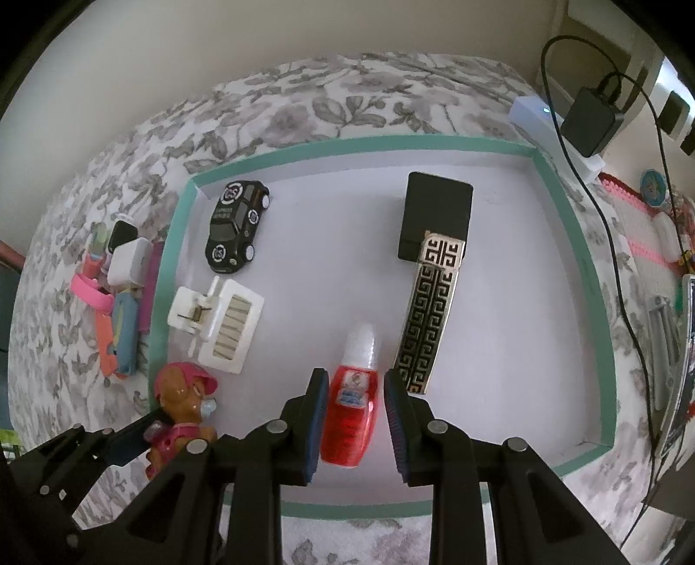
Question: the spot at pixel <345, 107> further than 9 cm from cam
A: No
B: Yes
Answer: B

Question: Please estimate how far the red bottle seen at <350, 422> lies from the spot at pixel <339, 175>.
A: 59.9 cm
B: 17.0 cm
C: 31.9 cm
D: 9.1 cm
Answer: B

Question: Report the depth value at the spot at pixel <556, 227>.
A: 15.4 cm
B: 7.7 cm
Answer: A

Question: Which would the camera see as farther away: the spot at pixel <332, 458> or the spot at pixel <279, 306>?
A: the spot at pixel <332, 458>
B: the spot at pixel <279, 306>
Answer: B

Question: How do the red bottle seen at <350, 422> and the spot at pixel <248, 365> compare, which is closer to the camera?
A: the red bottle seen at <350, 422>
B: the spot at pixel <248, 365>
Answer: A

Question: How far from the camera would you say the spot at pixel <462, 412> is?
A: 7.6 cm
B: 13.5 cm
C: 24.1 cm
Answer: B

Question: Tell me how far into the scene the spot at pixel <339, 175> sits, measured from the camera.
A: 31.4 cm
B: 52.5 cm
C: 18.8 cm
Answer: C

